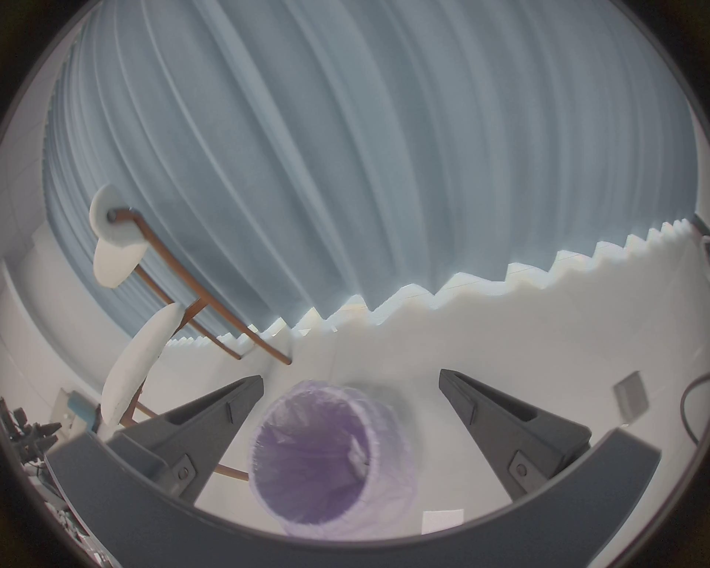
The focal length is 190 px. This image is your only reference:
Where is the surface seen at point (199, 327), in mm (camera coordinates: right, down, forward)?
(-642, 179, 654)

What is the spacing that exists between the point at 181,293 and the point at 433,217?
114.9 cm

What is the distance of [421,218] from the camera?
443 millimetres

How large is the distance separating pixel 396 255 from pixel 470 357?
374 millimetres

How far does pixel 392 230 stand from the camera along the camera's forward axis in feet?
1.817

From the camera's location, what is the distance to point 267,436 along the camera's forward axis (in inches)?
10.61

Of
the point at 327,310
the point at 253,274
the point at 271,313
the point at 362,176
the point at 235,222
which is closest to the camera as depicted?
the point at 362,176

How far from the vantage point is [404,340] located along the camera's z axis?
57.1cm

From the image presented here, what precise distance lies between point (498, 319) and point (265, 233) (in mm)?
723

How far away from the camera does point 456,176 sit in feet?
1.349

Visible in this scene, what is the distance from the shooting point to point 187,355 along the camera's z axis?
105.6 centimetres

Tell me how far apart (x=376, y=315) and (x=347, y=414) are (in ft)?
1.469

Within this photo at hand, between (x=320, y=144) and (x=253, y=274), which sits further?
(x=253, y=274)

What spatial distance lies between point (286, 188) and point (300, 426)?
580 millimetres

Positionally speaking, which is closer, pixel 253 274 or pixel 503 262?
pixel 503 262

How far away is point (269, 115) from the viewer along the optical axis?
303mm

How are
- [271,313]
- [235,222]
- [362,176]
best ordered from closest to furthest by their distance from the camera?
[362,176] → [235,222] → [271,313]

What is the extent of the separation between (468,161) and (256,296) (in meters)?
0.879

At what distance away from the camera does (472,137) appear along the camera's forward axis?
31.2 cm

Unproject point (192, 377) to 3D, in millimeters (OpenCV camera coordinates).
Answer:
(-943, 544, 849)

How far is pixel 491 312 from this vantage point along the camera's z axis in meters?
0.502

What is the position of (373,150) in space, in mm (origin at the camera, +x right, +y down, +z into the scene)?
(49, -324, 403)

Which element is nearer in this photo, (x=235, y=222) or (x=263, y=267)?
(x=235, y=222)
